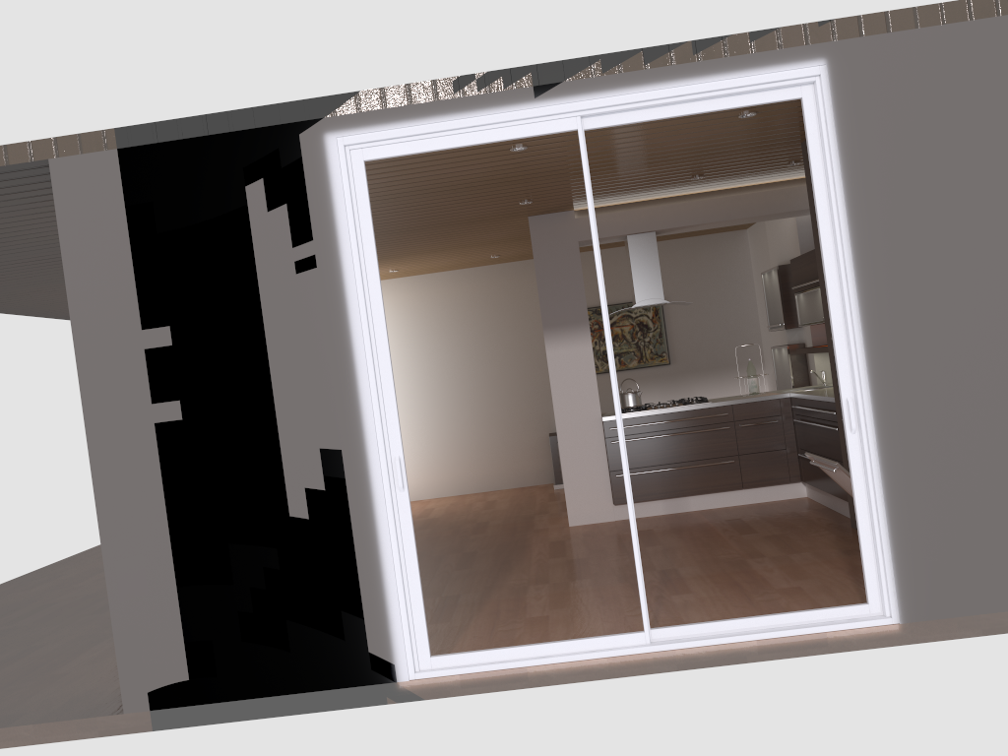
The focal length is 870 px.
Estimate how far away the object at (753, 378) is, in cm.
775.8
